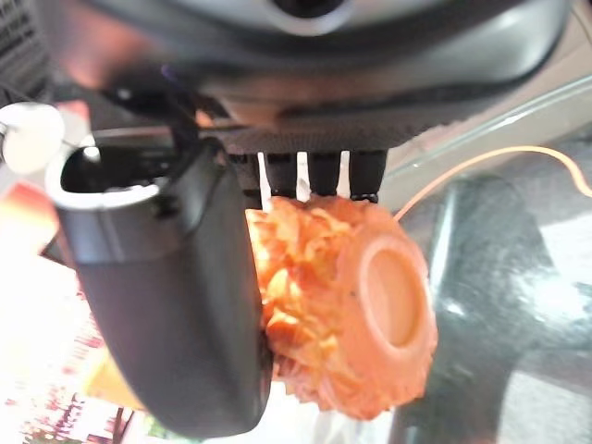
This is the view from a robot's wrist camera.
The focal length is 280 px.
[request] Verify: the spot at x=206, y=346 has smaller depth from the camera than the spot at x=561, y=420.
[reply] Yes
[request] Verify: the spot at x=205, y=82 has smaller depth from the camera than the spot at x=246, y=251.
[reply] Yes
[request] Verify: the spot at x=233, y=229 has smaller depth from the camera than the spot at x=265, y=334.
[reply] Yes
